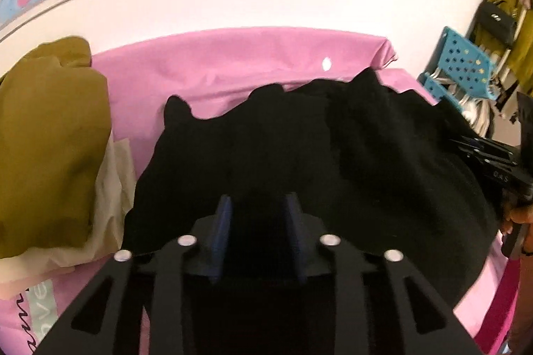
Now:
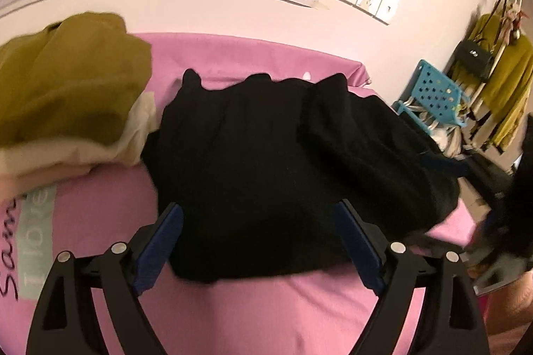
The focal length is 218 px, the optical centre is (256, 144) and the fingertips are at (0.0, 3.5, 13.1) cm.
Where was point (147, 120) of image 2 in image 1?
[120, 193]
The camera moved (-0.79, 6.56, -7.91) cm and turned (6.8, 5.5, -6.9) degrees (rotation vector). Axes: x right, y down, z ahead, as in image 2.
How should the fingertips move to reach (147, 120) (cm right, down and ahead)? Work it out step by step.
Match in image 1: (120, 193)
Lens distortion: too large to triangulate
Estimated depth ≈ 20.1 cm
Right of the camera ≈ -11.2 cm
Down from the camera ≈ -2.5 cm
From the fingertips = (right, down, depth) - fingertips = (-11.2, -2.5, 20.1) - (0.0, 3.5, 13.1) = (-11.2, -6.0, 7.0) cm
Between the fingers? no
